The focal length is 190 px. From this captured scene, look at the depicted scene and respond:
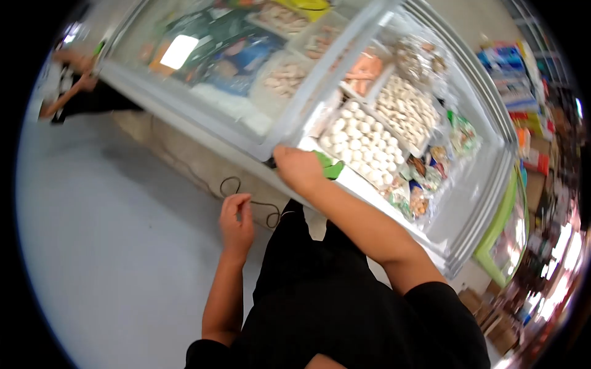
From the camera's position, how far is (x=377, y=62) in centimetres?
51.0

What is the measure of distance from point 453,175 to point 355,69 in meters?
0.745

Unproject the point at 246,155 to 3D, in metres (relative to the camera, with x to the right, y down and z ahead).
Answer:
(-0.122, -0.072, 0.384)

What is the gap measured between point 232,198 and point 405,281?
0.338 meters

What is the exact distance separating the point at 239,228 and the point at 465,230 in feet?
2.833

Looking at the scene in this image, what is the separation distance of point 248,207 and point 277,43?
1.820 feet

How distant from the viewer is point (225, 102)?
0.484 m

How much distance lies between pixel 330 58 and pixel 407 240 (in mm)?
417

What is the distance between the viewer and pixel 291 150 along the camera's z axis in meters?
0.370

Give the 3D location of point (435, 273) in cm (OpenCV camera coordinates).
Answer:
(20.7, 13.3, 22.5)

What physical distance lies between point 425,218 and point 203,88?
1.099 m

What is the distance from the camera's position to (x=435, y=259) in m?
0.571

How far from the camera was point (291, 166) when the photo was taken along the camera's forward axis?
13.98 inches

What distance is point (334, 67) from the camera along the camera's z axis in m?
0.372

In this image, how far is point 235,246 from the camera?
0.327 metres

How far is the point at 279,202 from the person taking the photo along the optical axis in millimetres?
1324

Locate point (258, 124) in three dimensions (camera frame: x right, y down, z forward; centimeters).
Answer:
(-11.8, -16.8, 45.9)

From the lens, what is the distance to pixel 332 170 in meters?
0.406
